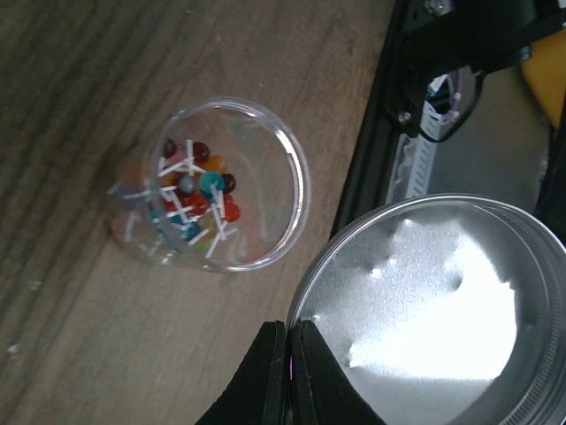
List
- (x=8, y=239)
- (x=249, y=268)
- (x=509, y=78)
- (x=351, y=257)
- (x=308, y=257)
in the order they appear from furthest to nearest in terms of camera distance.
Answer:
(x=509, y=78)
(x=308, y=257)
(x=8, y=239)
(x=249, y=268)
(x=351, y=257)

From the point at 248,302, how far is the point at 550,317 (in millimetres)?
204

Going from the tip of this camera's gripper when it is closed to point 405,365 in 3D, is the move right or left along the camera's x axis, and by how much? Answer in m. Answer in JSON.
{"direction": "right", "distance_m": 0.035}

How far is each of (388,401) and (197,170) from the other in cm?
17.7

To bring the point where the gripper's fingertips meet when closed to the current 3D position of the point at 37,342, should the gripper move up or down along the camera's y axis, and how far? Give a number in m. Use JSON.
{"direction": "down", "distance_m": 0.036}

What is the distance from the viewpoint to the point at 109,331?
0.212 meters

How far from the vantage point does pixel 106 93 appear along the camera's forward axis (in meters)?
0.221

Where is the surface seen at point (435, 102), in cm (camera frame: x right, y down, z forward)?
(20.0, -15.2, 46.1)

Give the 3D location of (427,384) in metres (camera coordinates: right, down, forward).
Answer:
(0.043, 0.052, 0.105)

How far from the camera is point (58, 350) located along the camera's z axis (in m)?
0.196

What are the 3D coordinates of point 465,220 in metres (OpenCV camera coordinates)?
(0.052, 0.001, 0.100)

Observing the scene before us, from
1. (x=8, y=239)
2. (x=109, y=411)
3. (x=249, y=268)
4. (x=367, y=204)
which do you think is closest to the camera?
(x=249, y=268)

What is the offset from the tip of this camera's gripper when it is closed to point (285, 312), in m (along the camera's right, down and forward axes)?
(-0.002, 0.047, 0.200)

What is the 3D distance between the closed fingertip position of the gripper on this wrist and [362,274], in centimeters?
2.8

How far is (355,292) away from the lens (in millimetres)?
98

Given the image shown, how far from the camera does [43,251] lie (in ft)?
0.639

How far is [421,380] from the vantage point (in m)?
0.104

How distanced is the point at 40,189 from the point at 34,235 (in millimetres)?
27

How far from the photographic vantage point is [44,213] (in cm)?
19.6

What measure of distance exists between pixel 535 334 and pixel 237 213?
0.599 ft

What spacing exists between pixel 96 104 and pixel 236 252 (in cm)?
13.9

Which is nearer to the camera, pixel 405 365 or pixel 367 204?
pixel 405 365

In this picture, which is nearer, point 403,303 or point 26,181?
point 403,303

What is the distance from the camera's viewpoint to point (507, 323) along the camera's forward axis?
4.26 inches

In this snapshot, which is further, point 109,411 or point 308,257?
point 308,257

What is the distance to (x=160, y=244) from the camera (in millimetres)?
235

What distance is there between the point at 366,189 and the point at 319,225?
0.260ft
